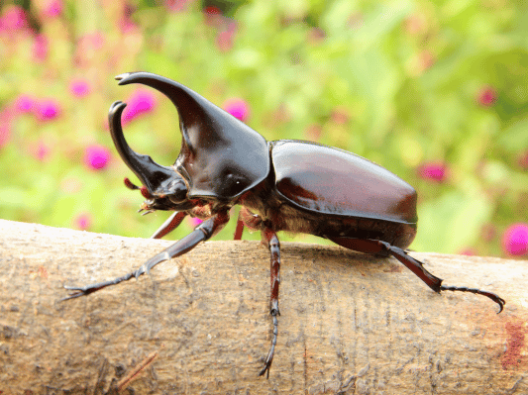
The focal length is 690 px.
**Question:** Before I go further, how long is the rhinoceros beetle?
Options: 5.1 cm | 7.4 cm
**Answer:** 7.4 cm

